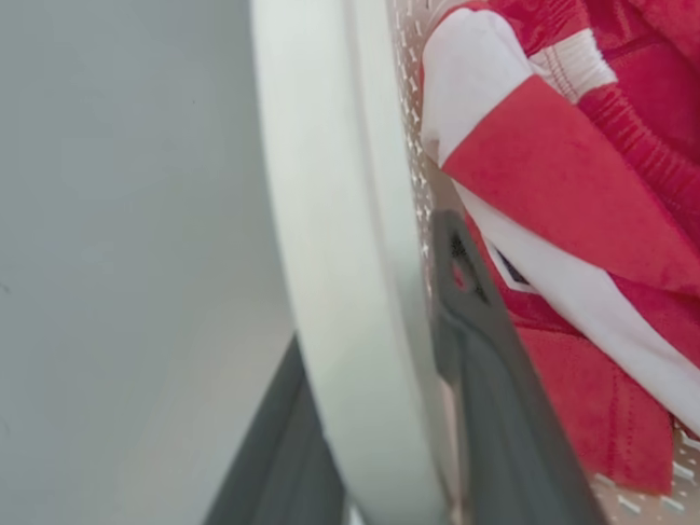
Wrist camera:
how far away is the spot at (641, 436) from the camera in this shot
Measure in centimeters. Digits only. 13.8
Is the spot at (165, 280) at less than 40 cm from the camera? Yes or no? Yes
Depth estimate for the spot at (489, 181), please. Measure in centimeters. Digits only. 12.8
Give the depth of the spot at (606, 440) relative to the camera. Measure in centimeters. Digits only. 14.0
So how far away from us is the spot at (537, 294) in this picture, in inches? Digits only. 5.4
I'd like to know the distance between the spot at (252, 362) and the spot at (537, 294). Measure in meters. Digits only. 0.134
